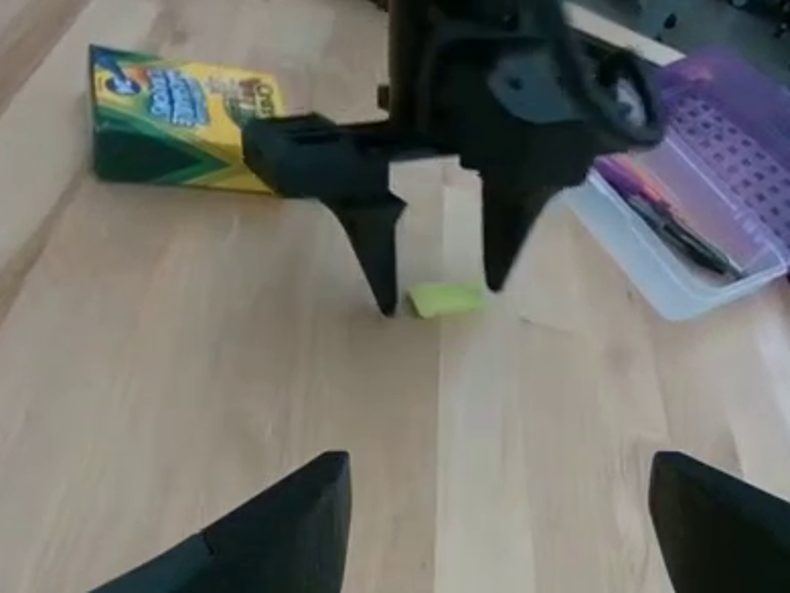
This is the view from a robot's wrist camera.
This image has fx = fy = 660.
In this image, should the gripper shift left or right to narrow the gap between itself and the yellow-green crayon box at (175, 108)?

left

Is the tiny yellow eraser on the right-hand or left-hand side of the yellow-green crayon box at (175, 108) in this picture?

right

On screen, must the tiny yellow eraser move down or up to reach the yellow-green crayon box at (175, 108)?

up

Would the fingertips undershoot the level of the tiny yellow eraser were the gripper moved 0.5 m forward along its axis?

no

